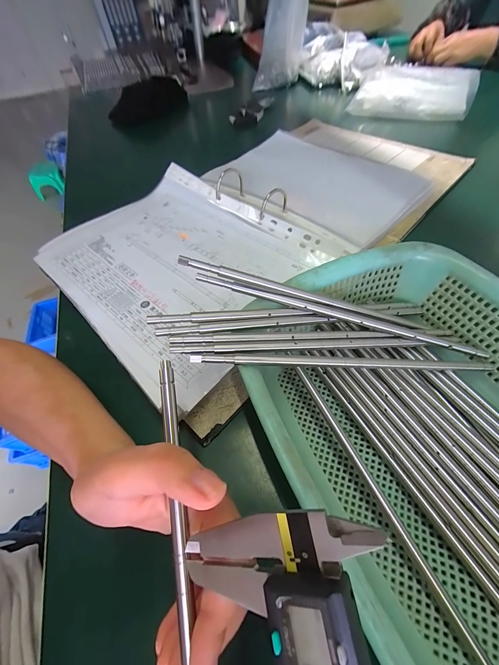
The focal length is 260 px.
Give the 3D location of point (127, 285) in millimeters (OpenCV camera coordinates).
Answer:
(-137, -53, 296)

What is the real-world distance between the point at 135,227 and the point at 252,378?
291 millimetres

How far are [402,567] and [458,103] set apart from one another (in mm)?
753

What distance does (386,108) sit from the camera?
1.825 feet

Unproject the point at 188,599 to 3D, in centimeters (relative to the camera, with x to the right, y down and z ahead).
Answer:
(-2.7, 11.8, 11.5)

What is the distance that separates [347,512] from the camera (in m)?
0.19

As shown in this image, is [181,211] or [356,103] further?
[356,103]

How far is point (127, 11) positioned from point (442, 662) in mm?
2422

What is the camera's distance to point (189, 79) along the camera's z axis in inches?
28.44

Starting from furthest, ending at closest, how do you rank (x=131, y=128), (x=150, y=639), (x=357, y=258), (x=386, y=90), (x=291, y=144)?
(x=131, y=128) → (x=386, y=90) → (x=291, y=144) → (x=150, y=639) → (x=357, y=258)

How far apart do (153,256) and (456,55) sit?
0.92m

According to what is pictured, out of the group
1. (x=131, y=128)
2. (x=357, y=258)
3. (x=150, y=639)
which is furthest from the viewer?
(x=131, y=128)

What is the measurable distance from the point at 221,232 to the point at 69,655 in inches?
19.87

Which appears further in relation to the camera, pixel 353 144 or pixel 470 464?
pixel 353 144

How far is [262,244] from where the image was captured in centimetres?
31.9

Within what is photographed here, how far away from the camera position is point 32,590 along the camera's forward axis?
24.3cm

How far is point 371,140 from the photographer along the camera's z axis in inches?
20.21

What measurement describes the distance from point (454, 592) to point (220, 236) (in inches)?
14.70

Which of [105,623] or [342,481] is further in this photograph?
[105,623]

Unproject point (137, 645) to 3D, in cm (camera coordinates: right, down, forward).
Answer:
(-12.6, 35.3, 29.4)

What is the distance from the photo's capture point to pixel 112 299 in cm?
28.4

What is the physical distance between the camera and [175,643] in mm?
126

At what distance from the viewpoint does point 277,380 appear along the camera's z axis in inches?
9.90
